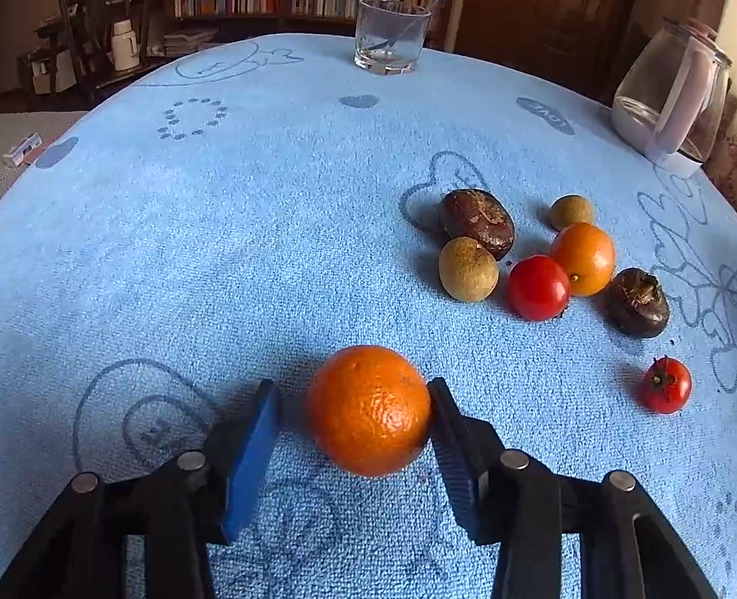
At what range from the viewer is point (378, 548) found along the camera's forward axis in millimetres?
96

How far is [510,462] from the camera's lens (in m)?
0.074

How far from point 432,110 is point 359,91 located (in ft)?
0.213

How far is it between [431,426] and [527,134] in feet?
0.940

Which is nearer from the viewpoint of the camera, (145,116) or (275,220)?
(275,220)

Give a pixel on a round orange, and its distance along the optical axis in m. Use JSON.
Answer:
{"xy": [368, 409], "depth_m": 0.095}

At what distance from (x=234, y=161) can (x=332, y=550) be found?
0.655 ft

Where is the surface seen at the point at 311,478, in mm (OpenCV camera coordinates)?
(-17, 57, 109)

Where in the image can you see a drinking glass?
(392, 38)

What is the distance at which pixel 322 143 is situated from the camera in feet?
0.734

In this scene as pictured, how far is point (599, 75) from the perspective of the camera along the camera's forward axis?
4.719 feet

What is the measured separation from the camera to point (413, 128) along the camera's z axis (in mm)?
253

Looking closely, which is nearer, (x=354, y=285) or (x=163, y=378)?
(x=163, y=378)

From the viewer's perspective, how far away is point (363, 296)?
0.514 ft

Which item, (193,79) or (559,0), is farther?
(559,0)

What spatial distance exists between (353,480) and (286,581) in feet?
0.130

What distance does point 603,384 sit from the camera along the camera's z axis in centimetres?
14.5

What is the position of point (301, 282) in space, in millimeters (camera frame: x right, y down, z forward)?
(-28, -7, 157)

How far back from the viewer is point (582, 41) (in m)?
1.346
